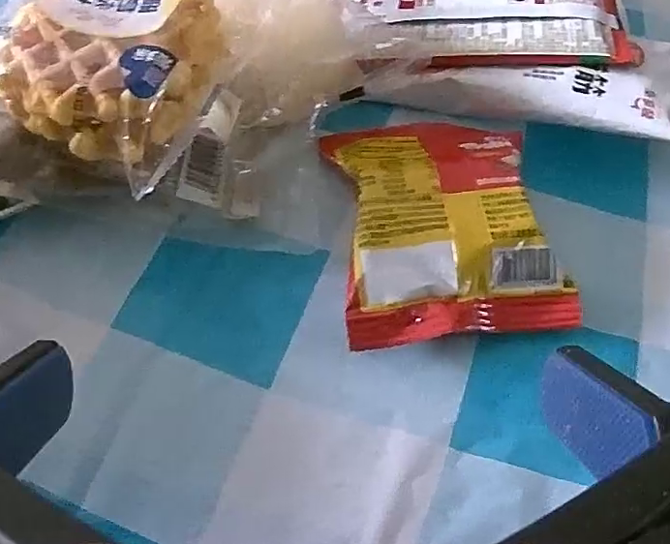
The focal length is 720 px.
> how far away is the spot at pixel 76,120 from the camera in this shot
[A] 1.388 m
[B] 0.743 m
[C] 0.398 m
[D] 0.213 m
D
> how far away is the spot at pixel 183,323 from the camera in this shot
[A] 0.480 m
[B] 0.222 m
B
> how far away is the spot at pixel 318,410 from the camera in this shot
[A] 0.055 m
[B] 0.207 m
[C] 0.106 m
[D] 0.404 m
B
> how far away is the spot at pixel 337,417 from the camera in this shot
[A] 0.335 m
[B] 0.206 m
B
> how far away is the spot at pixel 593,246 from the camera in this shot
[A] 0.171 m
[B] 0.250 m
[C] 0.117 m
[D] 0.080 m
B
> how far away is the spot at pixel 650,354 from the camera in this shot
[A] 0.346 m
[B] 0.222 m
[C] 0.143 m
B
